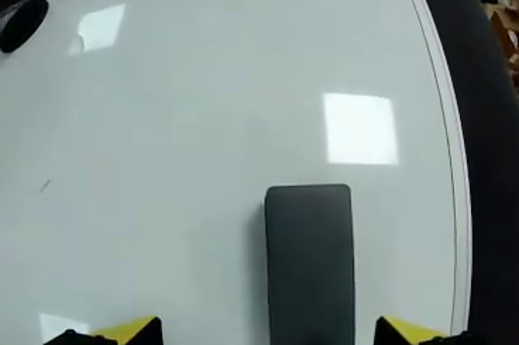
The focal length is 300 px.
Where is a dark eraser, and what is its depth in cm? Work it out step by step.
Pixel: (310, 279)
Edge pixels: (267, 282), (354, 279)
Size in pixels = sqrt((354 - 267)^2 + (282 - 279)^2) = 87 px
True size: about 4.7 cm
Depth = focal length * true size / size in pixels = 300 * 4.7 / 87 = 16.2 cm
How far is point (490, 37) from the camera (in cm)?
21.1
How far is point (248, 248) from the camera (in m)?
0.194
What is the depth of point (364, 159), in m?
0.199
